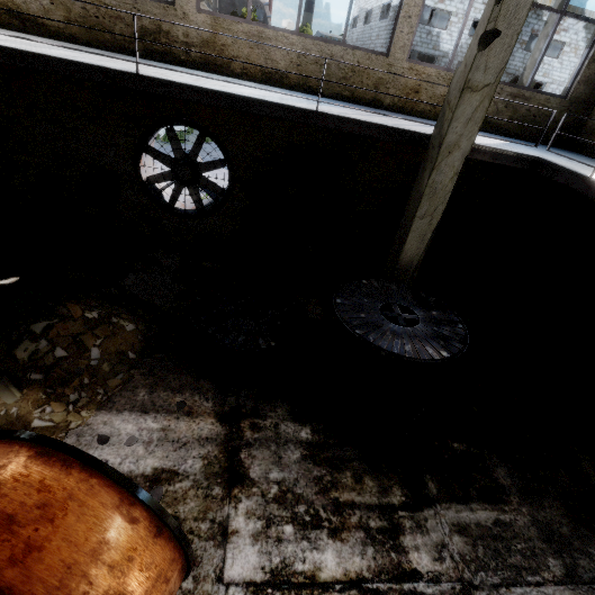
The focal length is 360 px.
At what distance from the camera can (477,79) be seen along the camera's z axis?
15.8ft

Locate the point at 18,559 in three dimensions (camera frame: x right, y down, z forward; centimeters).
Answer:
(-161, 152, 208)

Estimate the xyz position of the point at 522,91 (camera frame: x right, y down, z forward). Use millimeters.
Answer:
(4791, -4372, 7666)

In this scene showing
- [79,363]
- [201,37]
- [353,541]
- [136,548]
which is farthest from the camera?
[201,37]

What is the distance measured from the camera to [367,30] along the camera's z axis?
3197 cm

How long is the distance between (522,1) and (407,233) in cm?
313

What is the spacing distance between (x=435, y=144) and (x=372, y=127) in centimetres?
101

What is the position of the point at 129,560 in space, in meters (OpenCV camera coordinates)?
(-1.13, 1.78, 2.41)

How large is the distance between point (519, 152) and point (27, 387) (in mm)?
8335

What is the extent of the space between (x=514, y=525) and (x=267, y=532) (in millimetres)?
3415

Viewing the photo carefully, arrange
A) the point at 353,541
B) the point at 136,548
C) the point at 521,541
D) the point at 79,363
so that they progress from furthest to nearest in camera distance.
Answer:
the point at 79,363 → the point at 521,541 → the point at 353,541 → the point at 136,548

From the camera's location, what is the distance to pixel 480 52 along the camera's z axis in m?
4.66

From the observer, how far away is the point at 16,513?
88.2 inches

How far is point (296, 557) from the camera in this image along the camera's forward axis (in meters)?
4.08

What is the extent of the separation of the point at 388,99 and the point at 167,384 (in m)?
7.11

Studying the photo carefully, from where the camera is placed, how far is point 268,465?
4954 mm

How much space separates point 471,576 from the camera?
4208 millimetres

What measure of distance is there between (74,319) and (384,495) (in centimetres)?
536

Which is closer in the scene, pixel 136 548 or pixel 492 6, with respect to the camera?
pixel 136 548

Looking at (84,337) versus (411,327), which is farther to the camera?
(84,337)

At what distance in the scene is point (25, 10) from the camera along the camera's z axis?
21.8 feet

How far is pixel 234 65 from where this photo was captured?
7.23 m

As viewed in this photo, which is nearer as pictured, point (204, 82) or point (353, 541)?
point (353, 541)
